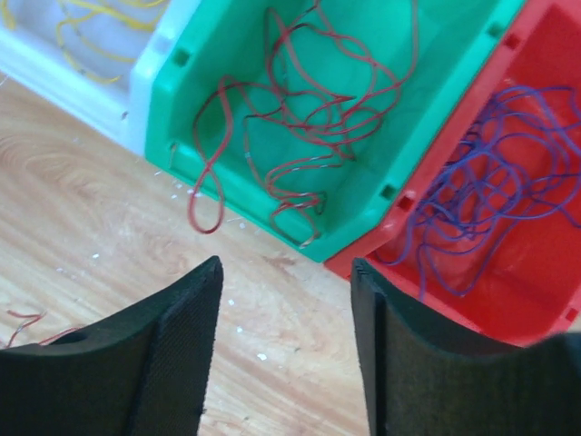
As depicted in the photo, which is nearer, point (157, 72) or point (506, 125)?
point (157, 72)

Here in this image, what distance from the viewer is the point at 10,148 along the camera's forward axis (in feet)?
0.82

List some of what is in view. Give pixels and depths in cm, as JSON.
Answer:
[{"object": "green bin", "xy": [162, 100], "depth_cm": 18.0}]

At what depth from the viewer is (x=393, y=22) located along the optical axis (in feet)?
0.80

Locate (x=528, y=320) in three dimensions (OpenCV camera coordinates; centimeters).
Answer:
(13.8, 5.9, 22.0)

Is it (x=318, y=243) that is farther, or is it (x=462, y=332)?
(x=318, y=243)

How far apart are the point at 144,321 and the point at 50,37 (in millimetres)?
230

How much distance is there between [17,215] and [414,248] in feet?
0.86

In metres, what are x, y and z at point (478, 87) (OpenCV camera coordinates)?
(0.088, -0.061, 0.178)

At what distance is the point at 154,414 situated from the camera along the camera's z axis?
0.07m

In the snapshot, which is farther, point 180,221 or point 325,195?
point 180,221

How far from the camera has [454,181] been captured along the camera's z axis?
25.7cm

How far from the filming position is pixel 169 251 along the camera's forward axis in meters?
0.27

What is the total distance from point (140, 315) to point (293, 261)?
0.607 ft

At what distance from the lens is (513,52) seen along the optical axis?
0.18 metres

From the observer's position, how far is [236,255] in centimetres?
26.9

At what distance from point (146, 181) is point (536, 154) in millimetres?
263

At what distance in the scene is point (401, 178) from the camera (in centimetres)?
18.4
